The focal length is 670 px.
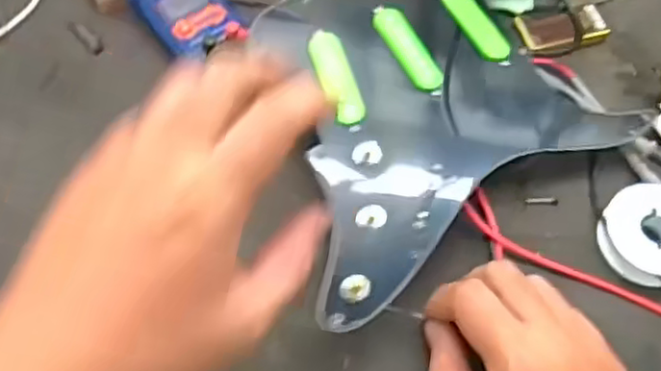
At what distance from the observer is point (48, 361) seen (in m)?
0.251

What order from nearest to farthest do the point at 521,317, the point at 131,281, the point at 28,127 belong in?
the point at 131,281 → the point at 521,317 → the point at 28,127

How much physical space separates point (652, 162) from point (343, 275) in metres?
0.230

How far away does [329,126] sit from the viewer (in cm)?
42.8

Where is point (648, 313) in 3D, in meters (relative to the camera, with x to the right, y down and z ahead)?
(0.199, 0.080, 0.421)

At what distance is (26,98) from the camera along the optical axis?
1.625ft

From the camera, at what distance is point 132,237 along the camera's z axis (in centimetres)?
25.9

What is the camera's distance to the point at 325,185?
1.354 feet

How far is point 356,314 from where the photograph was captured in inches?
15.16

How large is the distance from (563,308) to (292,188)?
0.567ft

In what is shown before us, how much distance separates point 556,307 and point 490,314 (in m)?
0.044

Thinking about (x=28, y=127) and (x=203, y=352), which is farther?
(x=28, y=127)

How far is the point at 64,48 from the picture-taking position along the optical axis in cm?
51.5

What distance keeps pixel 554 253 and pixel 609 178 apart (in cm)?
7.3

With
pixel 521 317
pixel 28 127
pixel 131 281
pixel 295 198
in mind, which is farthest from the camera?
pixel 28 127

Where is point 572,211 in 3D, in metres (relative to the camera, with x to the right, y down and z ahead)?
(0.165, 0.018, 0.452)

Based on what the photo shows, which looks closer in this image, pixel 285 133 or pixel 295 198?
pixel 285 133

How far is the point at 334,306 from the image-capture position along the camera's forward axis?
0.384 metres

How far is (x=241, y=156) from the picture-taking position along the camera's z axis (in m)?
0.267

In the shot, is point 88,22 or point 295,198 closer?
point 295,198

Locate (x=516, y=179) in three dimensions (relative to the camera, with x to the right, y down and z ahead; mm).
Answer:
(129, -5, 461)

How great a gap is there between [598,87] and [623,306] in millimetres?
172

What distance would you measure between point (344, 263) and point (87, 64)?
25.9 centimetres
